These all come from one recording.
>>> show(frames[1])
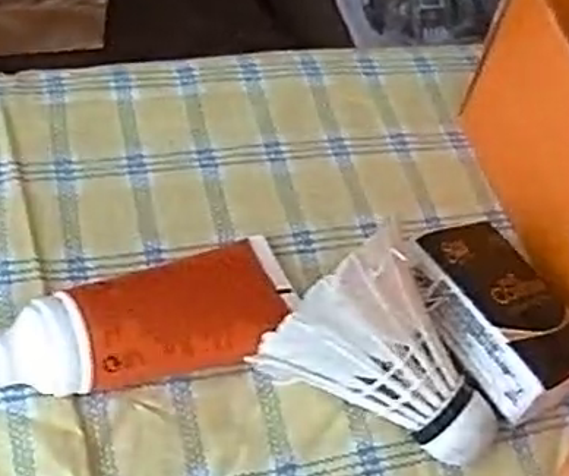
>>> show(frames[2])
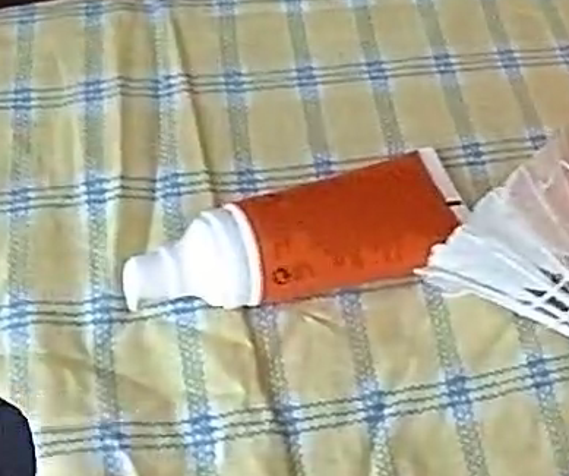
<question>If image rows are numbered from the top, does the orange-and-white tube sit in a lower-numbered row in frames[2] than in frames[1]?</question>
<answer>Yes.</answer>
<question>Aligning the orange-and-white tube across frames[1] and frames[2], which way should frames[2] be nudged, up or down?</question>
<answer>Down.</answer>
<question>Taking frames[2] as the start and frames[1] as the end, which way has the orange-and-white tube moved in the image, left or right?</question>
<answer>Left.</answer>
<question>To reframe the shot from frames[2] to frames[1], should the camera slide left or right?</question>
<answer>Right.</answer>
